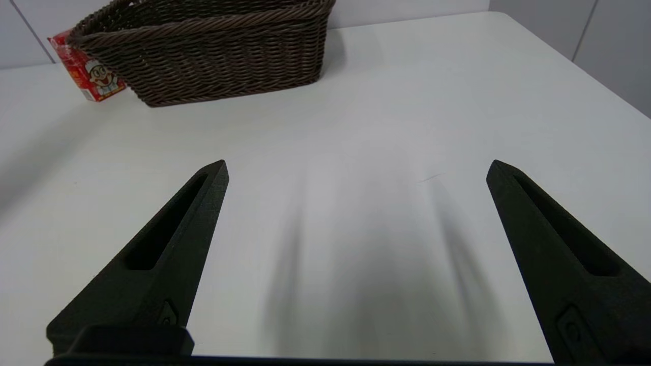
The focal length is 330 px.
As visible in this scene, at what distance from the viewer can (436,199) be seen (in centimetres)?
24.7

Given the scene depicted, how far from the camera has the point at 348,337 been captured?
18.0 centimetres

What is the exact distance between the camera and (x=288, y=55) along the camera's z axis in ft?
1.218

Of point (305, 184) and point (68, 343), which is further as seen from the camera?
point (305, 184)

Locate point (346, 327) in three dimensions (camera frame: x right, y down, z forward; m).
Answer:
(0.011, 0.081, 0.184)

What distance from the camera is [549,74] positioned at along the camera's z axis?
36.8 cm

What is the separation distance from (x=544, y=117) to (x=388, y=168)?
0.542ft

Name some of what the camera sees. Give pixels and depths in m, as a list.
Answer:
- milk [90,76]: 0.428 m
- basket [203,56]: 0.362 m

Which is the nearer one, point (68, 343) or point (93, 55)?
point (68, 343)

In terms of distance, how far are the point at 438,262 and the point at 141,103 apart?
0.413m

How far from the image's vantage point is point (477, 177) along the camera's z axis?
10.29 inches

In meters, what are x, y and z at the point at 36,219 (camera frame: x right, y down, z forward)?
(-0.252, 0.031, 0.283)

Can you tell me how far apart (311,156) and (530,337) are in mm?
209

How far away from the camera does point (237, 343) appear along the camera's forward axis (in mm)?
184

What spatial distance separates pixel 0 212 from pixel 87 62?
0.724 ft

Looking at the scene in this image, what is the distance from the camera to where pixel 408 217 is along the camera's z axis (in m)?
0.238

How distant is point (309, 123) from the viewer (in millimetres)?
346

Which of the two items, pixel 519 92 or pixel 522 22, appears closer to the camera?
pixel 519 92
